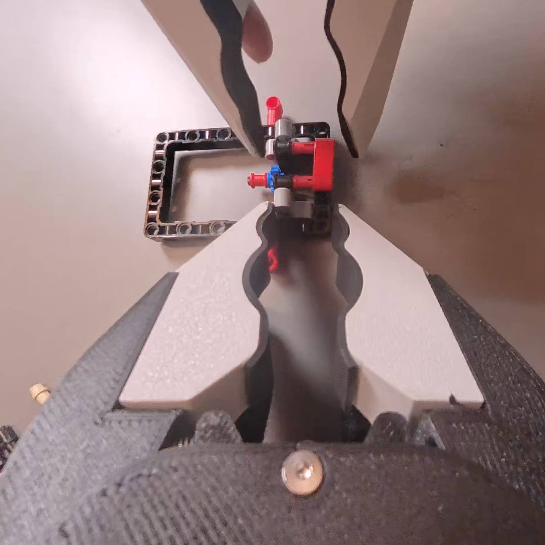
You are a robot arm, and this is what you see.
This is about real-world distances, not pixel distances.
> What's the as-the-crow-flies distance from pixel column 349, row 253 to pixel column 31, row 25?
11.0 in
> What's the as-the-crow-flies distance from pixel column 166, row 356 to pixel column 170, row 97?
6.7 in
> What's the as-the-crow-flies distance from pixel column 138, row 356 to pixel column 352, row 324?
1.9 in
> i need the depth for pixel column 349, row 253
4.0 in
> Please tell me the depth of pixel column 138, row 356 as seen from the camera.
3.0 in
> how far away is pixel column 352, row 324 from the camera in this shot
3.1 in
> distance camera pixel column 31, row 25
9.1 in
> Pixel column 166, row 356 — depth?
3.0 in
